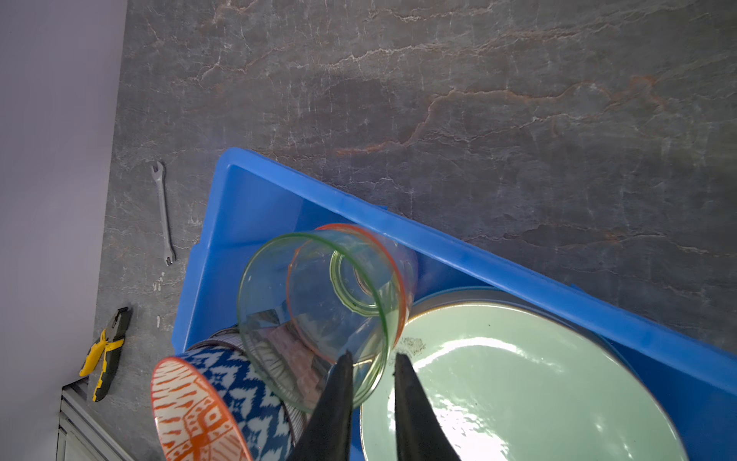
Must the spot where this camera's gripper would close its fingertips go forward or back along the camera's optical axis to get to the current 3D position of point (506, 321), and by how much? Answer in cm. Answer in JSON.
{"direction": "forward", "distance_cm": 7.8}

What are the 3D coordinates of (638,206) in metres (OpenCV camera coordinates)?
(0.185, -0.010, 0.179)

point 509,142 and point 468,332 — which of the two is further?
point 509,142

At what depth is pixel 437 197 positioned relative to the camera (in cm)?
22.8

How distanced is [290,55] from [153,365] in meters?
0.460

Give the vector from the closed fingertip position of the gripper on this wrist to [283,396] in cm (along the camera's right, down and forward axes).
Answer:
(-5.0, 4.3, 5.3)

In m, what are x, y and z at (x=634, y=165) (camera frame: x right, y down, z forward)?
(0.182, -0.037, 0.179)

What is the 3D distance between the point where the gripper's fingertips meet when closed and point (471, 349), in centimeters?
12.5

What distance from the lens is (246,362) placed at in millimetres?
161

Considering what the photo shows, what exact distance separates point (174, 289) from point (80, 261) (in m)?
0.213

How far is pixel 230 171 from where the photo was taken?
0.188m

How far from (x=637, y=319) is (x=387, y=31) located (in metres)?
0.262

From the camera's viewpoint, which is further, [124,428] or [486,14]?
[124,428]

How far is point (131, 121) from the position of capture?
0.392m

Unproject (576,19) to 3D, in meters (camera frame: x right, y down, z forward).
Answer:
(0.149, -0.139, 0.189)

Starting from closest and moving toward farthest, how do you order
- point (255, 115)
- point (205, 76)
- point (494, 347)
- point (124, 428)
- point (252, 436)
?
point (252, 436)
point (494, 347)
point (255, 115)
point (205, 76)
point (124, 428)

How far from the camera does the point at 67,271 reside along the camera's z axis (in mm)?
418

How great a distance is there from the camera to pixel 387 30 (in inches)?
9.48

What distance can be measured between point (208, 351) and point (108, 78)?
0.536m

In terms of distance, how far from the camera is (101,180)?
430 millimetres

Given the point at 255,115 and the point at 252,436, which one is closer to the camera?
the point at 252,436

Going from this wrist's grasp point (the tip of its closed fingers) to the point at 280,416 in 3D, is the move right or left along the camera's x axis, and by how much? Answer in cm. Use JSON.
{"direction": "left", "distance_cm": 5.4}

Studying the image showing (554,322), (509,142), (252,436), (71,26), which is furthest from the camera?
(71,26)

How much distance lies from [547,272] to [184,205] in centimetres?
42.7

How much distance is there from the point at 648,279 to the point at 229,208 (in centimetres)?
30.5

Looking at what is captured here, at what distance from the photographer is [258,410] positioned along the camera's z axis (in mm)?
143

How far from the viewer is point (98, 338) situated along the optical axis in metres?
0.449
